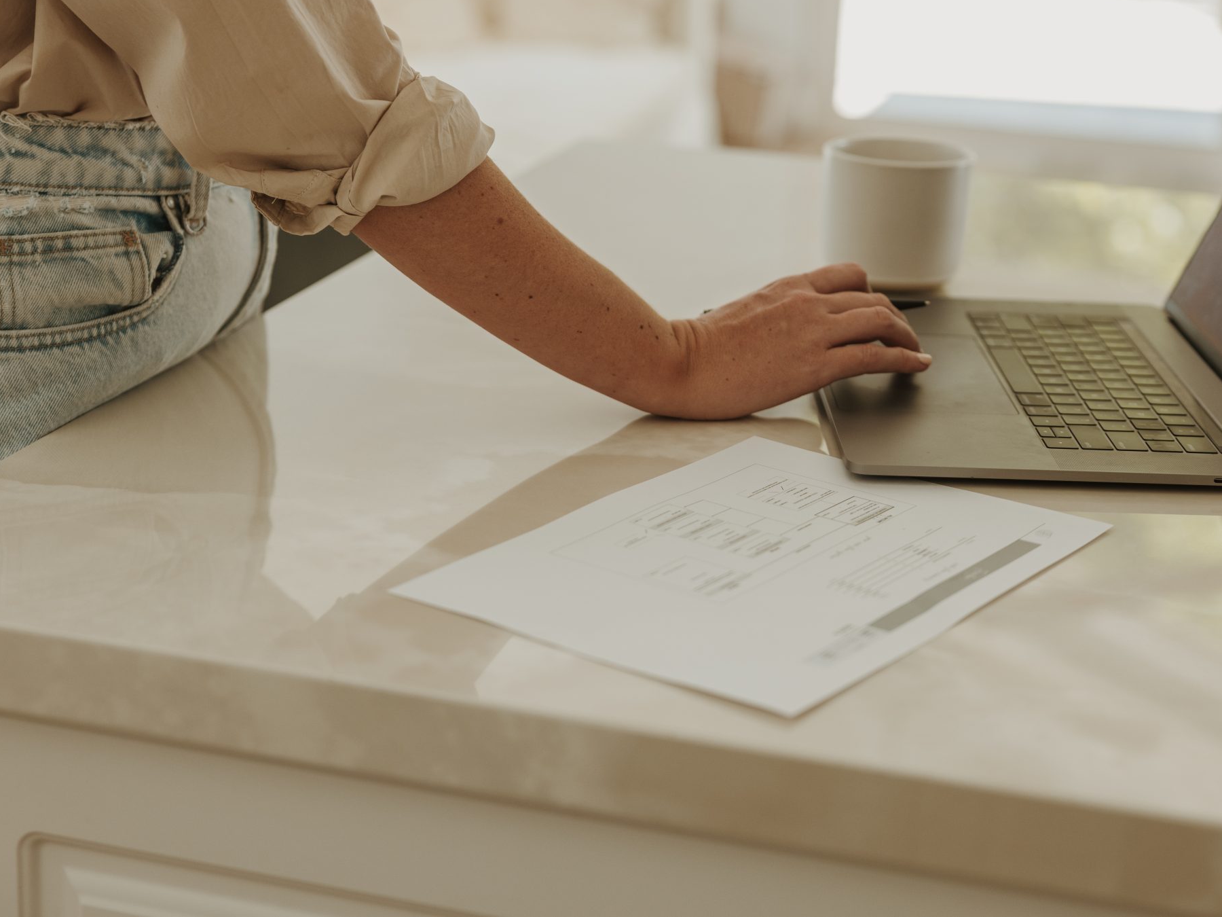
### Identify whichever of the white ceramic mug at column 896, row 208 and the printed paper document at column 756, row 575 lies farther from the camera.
The white ceramic mug is further away.

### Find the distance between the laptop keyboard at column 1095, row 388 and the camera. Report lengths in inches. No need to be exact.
Approximately 51 in.

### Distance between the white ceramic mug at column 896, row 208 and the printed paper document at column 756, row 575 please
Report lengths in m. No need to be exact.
roughly 0.48 m

